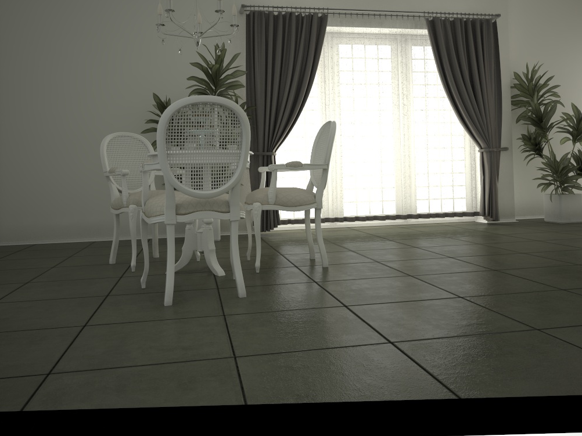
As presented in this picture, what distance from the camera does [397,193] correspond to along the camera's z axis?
642cm

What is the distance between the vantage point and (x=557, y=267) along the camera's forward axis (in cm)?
340

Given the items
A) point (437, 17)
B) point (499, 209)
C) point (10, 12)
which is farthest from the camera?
point (499, 209)

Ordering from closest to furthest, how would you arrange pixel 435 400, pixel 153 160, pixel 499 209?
pixel 435 400 → pixel 153 160 → pixel 499 209

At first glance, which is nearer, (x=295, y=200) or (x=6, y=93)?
(x=295, y=200)

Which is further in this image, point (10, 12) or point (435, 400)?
point (10, 12)

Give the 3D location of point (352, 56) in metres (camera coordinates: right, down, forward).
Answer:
(0.76, -1.97, 6.12)

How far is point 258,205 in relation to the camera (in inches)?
137

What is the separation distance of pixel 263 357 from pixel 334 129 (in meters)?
2.13

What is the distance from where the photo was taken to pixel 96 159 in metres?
5.73

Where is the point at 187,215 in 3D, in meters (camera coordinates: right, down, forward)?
(-0.54, -0.02, 2.68)

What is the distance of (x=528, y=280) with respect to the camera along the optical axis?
304 cm

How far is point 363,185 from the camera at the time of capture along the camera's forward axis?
6226 millimetres

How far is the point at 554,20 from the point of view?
703 centimetres

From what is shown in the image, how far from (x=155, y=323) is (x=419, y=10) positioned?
5.54m

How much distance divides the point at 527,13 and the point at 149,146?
5659 millimetres

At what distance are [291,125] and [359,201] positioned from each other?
1.41 m

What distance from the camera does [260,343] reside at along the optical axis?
78.9 inches

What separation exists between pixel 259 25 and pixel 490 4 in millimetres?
3127

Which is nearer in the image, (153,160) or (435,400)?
(435,400)

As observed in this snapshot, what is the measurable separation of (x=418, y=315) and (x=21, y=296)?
2202 mm

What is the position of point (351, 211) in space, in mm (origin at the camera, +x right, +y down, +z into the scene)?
(735, -79, 6226)

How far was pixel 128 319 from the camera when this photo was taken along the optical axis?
2.42 metres
